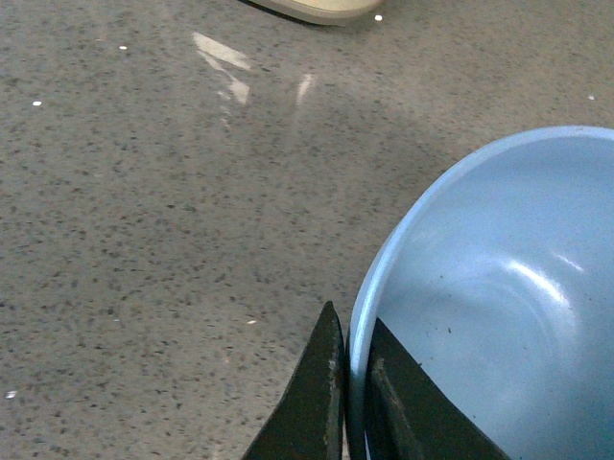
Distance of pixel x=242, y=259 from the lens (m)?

0.193

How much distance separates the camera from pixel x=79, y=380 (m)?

0.163

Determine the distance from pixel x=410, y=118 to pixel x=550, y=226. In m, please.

0.129

